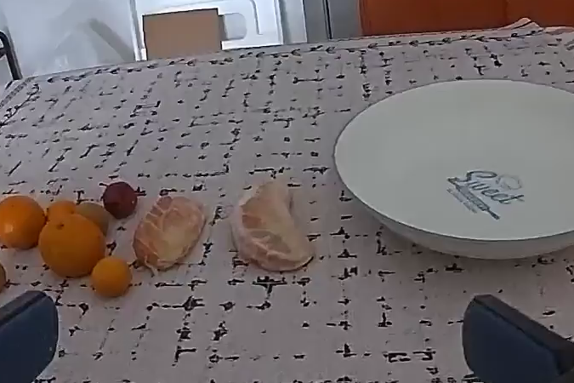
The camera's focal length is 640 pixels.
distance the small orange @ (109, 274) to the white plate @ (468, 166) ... 255 mm
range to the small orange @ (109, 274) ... 370 mm
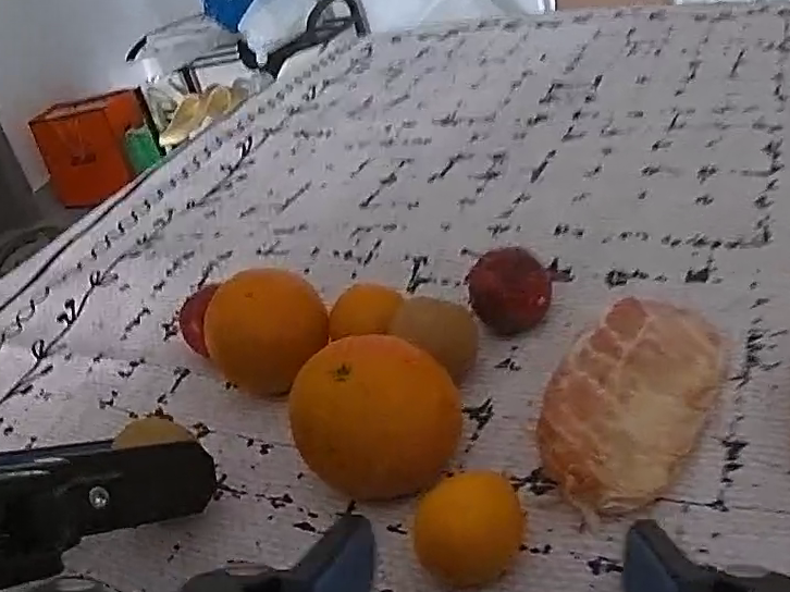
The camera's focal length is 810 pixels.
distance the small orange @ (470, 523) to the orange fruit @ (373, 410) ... 36 mm
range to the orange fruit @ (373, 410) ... 187 mm
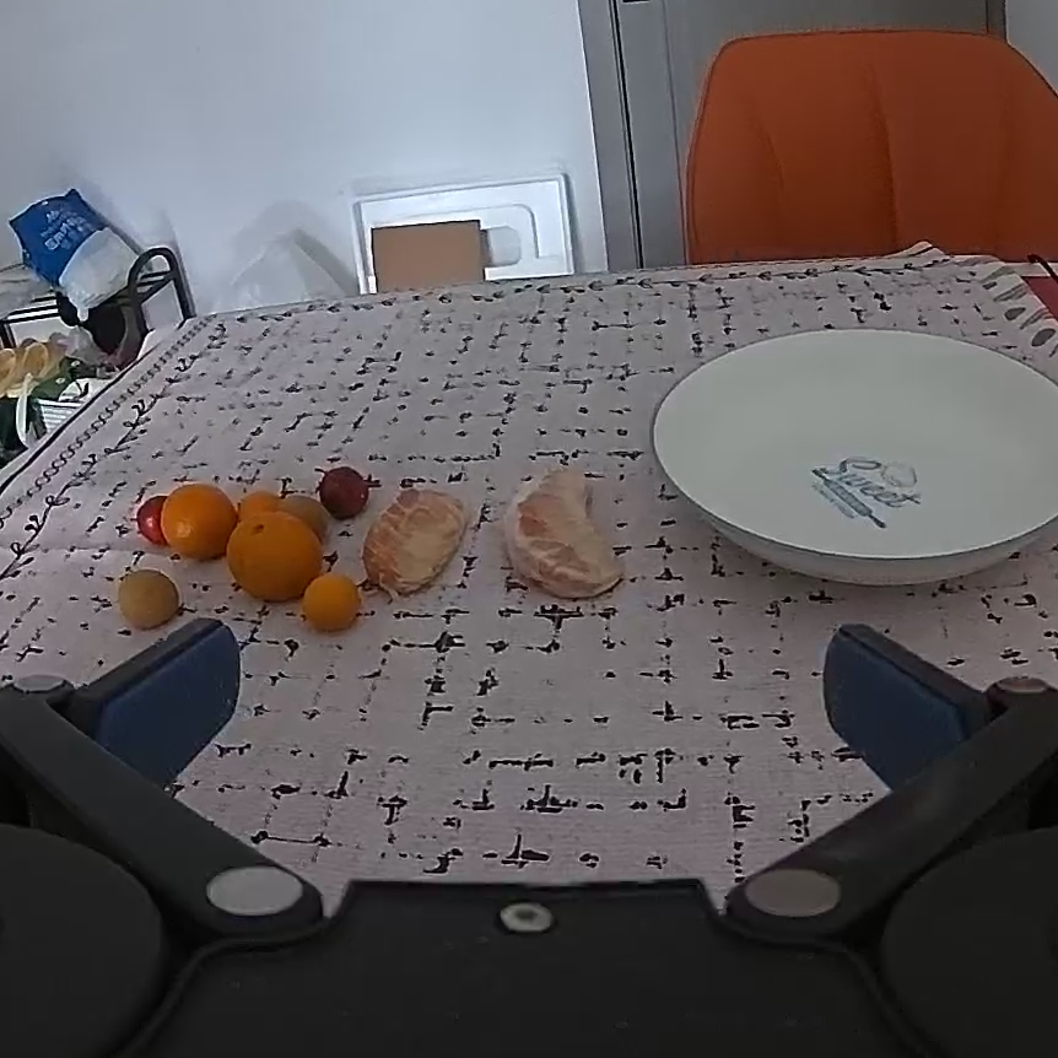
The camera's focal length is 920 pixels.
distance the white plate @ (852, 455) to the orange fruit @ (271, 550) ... 279 mm
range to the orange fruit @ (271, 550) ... 389 mm
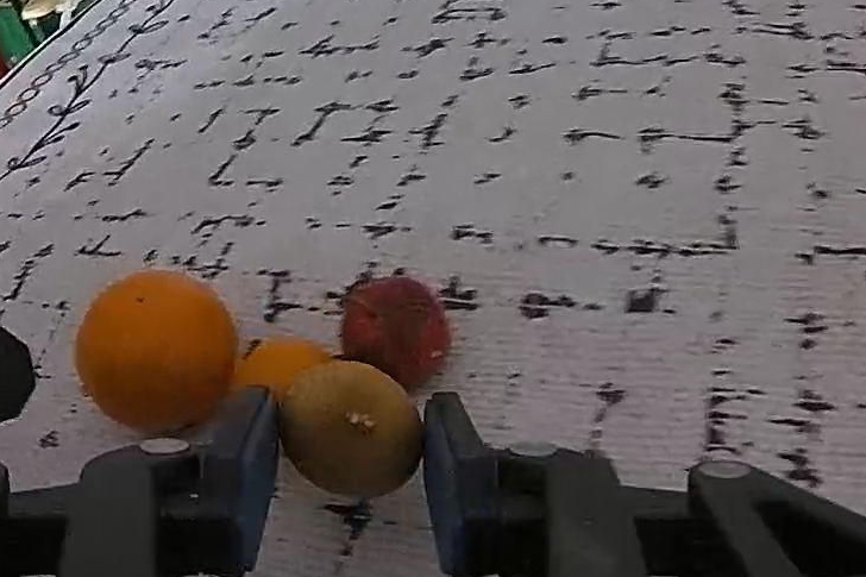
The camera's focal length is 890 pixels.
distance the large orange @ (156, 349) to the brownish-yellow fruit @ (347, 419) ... 83 mm
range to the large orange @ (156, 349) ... 195 mm
